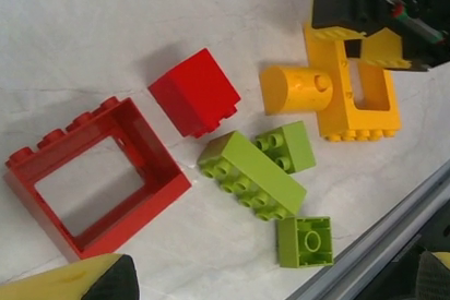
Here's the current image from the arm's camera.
what's the forward distance to the red cube at (196,94) from the fingertips along the gripper's pointing direction
[A] 11.2 cm [B] 15.7 cm
[B]
Do you know how far the fingertips are from the yellow cylinder at (293,88)?
[A] 38.0 cm [B] 69.2 cm [C] 126.1 cm [D] 20.9 cm
[D]
does the gripper's pointing line pass within 3 cm of the red cube at (196,94)
[A] No [B] Yes
[A]
